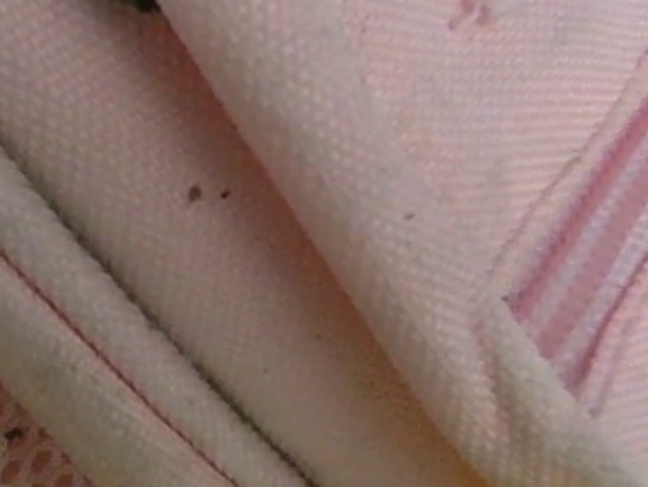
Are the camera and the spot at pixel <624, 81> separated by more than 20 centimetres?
No.
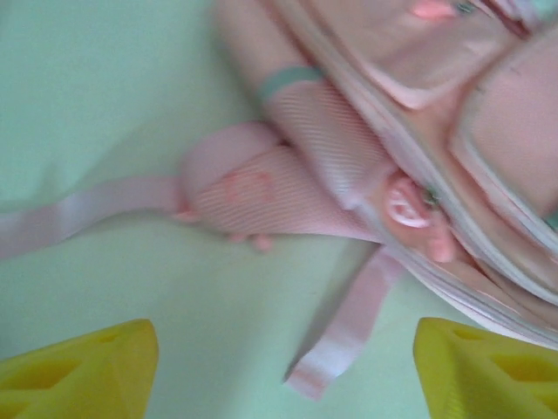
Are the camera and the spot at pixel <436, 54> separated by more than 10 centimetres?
Yes.
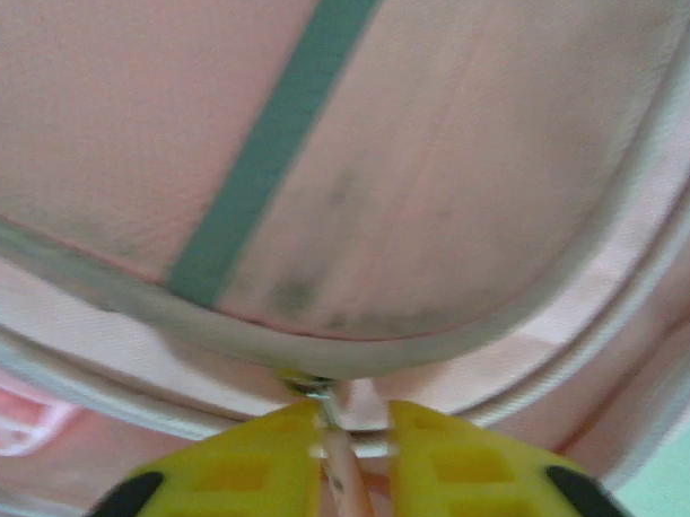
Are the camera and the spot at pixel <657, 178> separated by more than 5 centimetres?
Yes.
